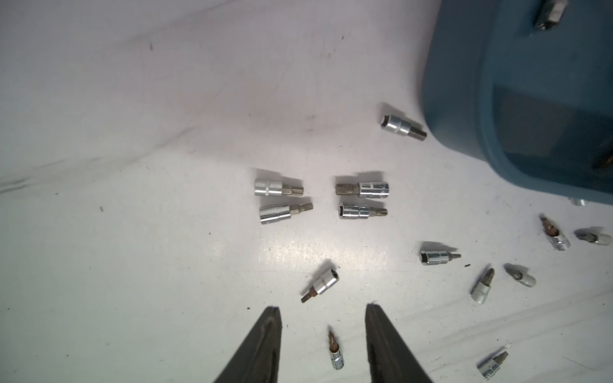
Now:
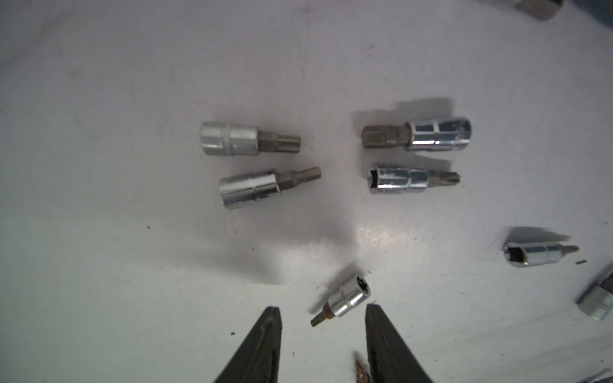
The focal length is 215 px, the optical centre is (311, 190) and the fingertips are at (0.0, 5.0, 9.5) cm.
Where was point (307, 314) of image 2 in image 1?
[299, 295]
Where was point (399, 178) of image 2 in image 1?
[354, 211]
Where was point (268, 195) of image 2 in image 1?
[284, 218]
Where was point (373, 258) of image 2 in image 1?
[341, 257]
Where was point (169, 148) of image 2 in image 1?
[234, 190]
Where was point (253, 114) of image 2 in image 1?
[280, 174]
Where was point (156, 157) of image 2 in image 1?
[225, 194]
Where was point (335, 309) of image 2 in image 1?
[317, 289]
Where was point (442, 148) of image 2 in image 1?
[375, 196]
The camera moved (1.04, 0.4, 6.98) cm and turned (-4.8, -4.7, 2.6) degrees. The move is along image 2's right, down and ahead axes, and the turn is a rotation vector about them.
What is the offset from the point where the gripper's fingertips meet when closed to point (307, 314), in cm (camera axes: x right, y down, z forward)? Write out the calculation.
Match in image 1: (299, 295)
Lens distortion: small
With the camera's turn undone = (299, 295) rotated by (4.8, 4.7, -2.6) degrees = (321, 274)
Parallax in y = 274 - 314 = -40 px
Pixels from centre = 274 - 190 = 84 px
Depth = (focal length × move down - pixels from centre × move ahead) / parallax = (215 × 0.4 - 84 × 6.98) / (-40) = (86 - 586.32) / (-40) = -500.32 / (-40) = 12.5 cm
Right of the camera ≈ -0.3 cm
Down from the camera ≈ 6.8 cm
From the fingertips = (right, down, depth) - fingertips = (-0.3, 6.8, 12.5) - (0.0, 5.0, 9.5) = (-0.3, 1.8, 3.0) cm
Between the fingers? no
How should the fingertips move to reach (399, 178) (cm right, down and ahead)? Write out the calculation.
Match in image 1: (354, 211)
Lens distortion: small
With the camera's turn undone = (354, 211) rotated by (4.8, 4.7, -2.6) degrees = (373, 191)
Parallax in x = 373 - 399 = -26 px
Pixels from centre = 373 - 311 = 62 px
Depth = (focal length × move right - pixels from centre × move ahead) / parallax = (215 × 1.04 - 62 × 6.98) / (-26) = (223.6 - 432.76) / (-26) = -209.16 / (-26) = 8.0 cm
Right of the camera = (x - centre x) × depth / focal length = (399 - 311) × 8.0 / 215 = 3.3 cm
Down from the camera = (y - centre y) × depth / focal length = (178 - 190) × 8.0 / 215 = -0.4 cm
From the fingertips = (right, down, depth) - fingertips = (3.3, -0.4, 8.0) - (0.0, 5.0, 9.5) = (3.3, -5.4, -1.5) cm
Between the fingers? no
